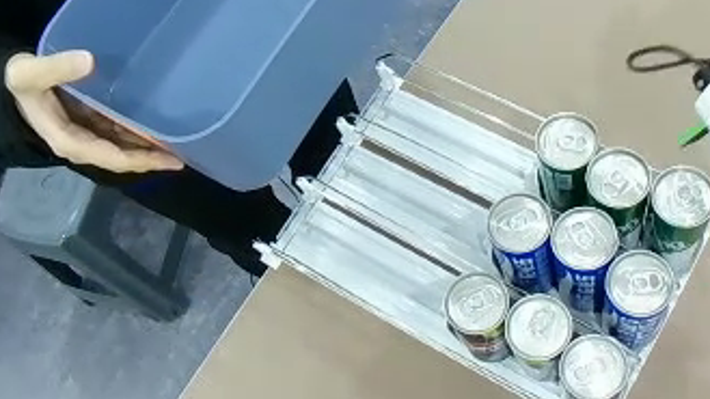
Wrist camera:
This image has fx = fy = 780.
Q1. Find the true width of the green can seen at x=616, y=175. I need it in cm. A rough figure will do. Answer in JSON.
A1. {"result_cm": 4}

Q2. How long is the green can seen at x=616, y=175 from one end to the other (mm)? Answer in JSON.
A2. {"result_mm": 66}

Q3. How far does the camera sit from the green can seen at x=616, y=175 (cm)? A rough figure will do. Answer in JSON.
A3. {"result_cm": 60}

